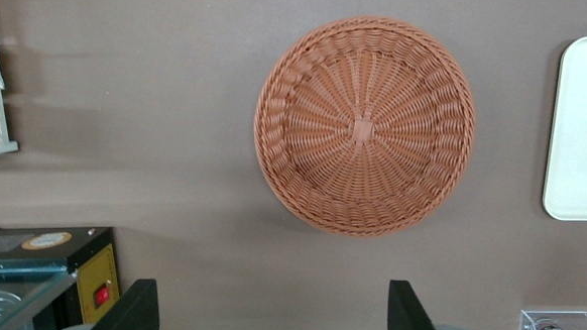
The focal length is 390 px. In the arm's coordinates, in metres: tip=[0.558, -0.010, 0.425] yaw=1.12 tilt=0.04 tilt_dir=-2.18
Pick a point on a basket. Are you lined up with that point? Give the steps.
Basket: pixel (365, 125)
Going straight down, the gripper lands at: (305, 151)
Error right in the image ≈ 0.086 m
Error up in the image ≈ 0.036 m
Image right, in the arm's axes = (cos(yaw), sin(yaw)) = (cos(1.12), sin(1.12)) = (0.436, 0.900)
Image up, in the arm's axes = (-sin(yaw), cos(yaw)) = (-0.900, 0.436)
Move = error right × image right + error up × image up = 0.086 × (0.436, 0.900) + 0.036 × (-0.900, 0.436) = (0.005, 0.093) m
New position = tip + move = (0.558, -0.010) + (0.005, 0.093) = (0.563, 0.083) m
Distance to move = √(0.005² + 0.093²) = 0.093 m
Lined up (within 0.02 m)? 0.093 ≥ 0.02, so no
